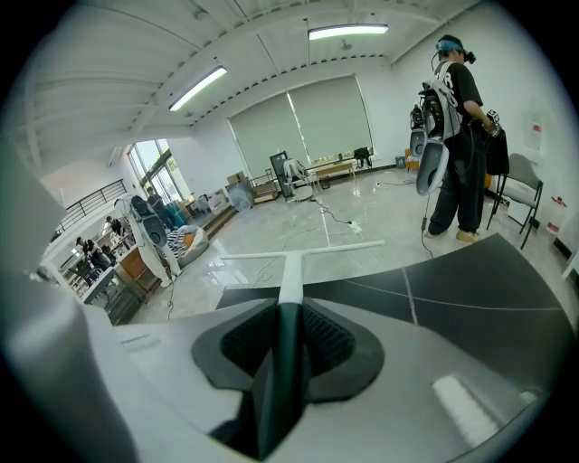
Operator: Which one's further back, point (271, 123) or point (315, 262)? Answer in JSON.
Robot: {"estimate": "point (271, 123)"}
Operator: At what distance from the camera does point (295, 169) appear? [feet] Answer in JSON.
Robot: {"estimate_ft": 8}
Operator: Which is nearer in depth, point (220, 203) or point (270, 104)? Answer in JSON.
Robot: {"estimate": "point (270, 104)"}
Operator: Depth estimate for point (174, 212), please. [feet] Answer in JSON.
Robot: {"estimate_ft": 13}
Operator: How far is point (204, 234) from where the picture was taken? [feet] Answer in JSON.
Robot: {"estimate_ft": 8}
